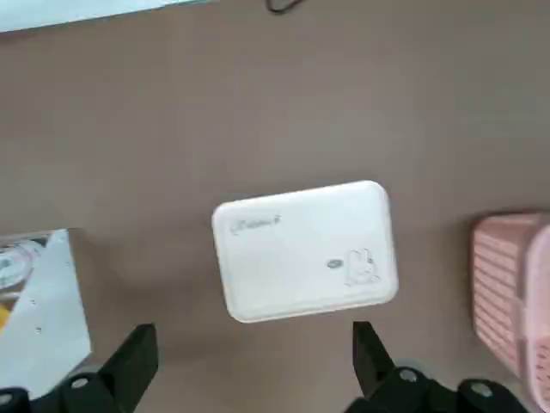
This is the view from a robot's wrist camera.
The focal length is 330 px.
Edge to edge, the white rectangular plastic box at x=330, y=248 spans 31 centimetres.
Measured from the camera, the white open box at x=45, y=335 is 51 centimetres away.
